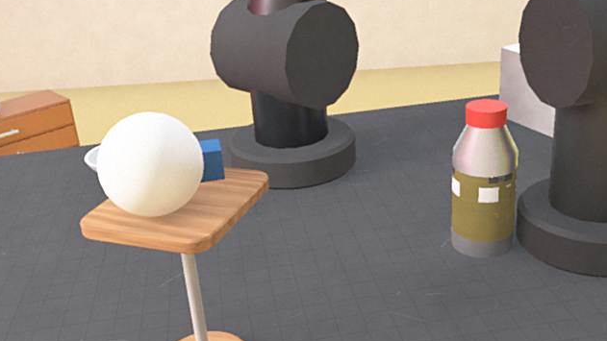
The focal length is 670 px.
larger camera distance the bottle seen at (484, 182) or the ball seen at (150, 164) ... the bottle
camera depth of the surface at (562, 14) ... 45.8cm
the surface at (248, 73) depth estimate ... 66.3cm
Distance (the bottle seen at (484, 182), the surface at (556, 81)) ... 9.1cm
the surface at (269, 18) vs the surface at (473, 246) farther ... the surface at (269, 18)
